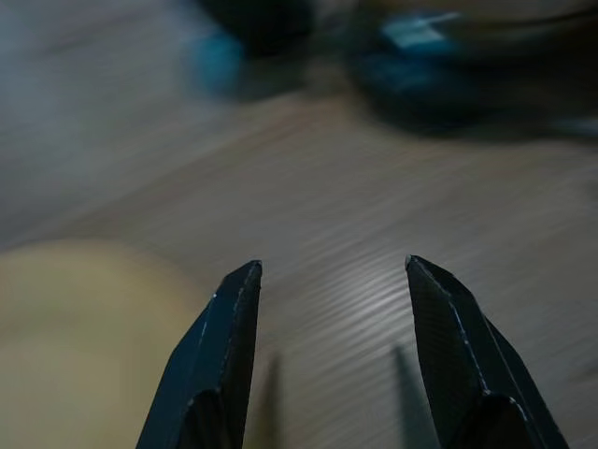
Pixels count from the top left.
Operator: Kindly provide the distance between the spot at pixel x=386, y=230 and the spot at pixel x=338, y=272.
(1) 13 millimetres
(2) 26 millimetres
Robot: (2) 26 millimetres
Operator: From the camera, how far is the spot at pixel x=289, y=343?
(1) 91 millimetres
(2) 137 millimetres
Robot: (2) 137 millimetres
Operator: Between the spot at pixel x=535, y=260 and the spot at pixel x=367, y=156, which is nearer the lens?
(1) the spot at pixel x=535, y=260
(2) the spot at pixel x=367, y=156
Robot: (1) the spot at pixel x=535, y=260
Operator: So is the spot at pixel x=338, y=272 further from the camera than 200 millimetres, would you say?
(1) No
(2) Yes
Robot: (1) No
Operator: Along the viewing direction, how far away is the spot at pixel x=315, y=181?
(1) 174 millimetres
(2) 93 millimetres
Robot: (1) 174 millimetres
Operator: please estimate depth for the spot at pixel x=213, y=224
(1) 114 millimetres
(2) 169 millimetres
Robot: (2) 169 millimetres
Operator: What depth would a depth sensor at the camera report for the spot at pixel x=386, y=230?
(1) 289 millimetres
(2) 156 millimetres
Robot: (2) 156 millimetres
